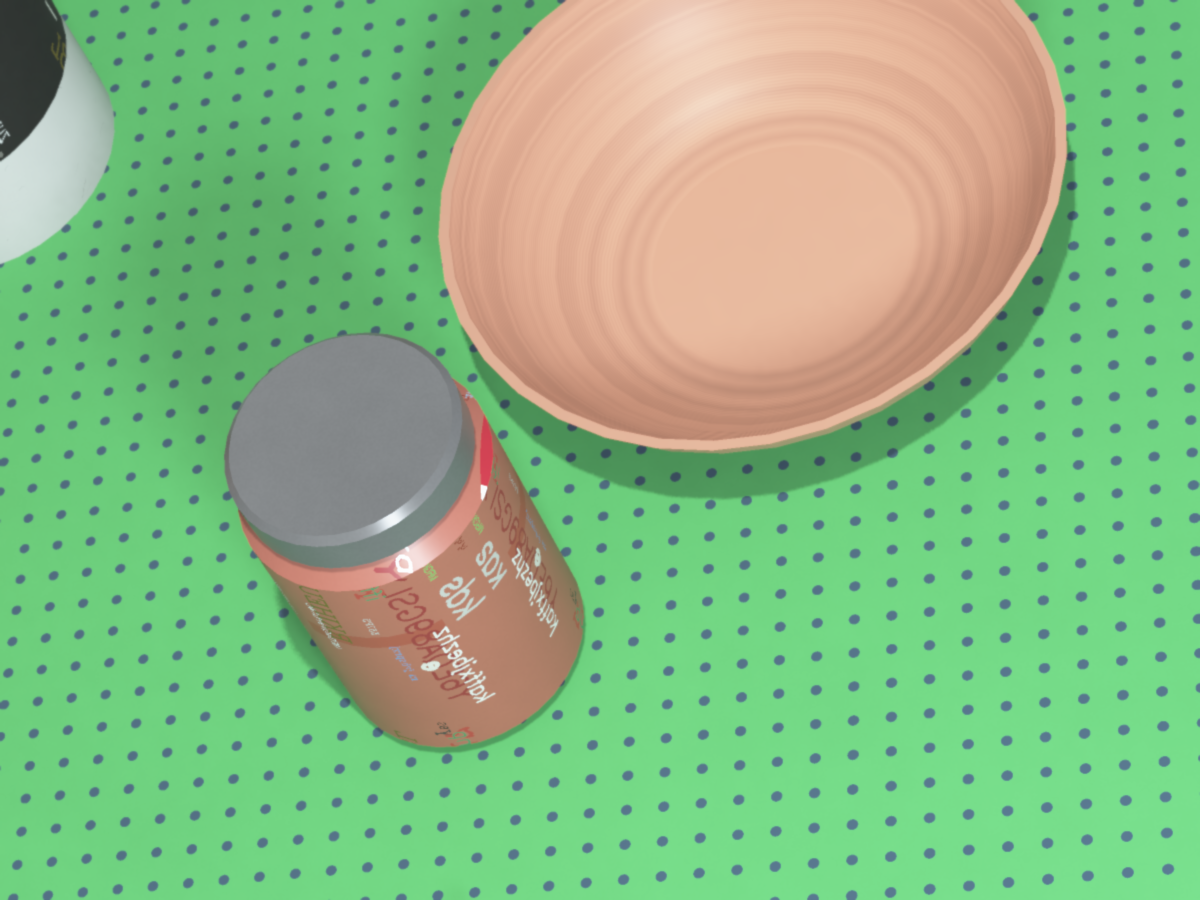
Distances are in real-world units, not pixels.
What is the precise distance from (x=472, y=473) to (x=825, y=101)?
206 mm

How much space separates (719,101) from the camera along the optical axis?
1.23 metres

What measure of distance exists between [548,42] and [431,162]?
0.06 m

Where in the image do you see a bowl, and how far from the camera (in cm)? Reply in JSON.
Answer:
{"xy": [748, 208], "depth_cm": 121.7}

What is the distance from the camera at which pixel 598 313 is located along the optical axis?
1.21 m

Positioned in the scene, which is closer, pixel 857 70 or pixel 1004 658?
pixel 1004 658

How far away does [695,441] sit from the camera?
113.1 cm

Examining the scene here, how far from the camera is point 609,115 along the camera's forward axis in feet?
4.04

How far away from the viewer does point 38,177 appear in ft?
4.17

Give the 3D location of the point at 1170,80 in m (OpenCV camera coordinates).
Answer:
(0.163, -0.105, 1.206)

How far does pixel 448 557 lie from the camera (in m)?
1.08

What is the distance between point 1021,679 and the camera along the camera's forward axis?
1.12 m

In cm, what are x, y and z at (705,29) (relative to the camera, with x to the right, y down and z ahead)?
(3.1, -12.3, 123.2)

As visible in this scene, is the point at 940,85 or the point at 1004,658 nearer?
the point at 1004,658

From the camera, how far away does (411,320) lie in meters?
1.23

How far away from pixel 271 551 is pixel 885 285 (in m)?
0.21

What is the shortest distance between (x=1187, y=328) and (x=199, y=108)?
325 mm
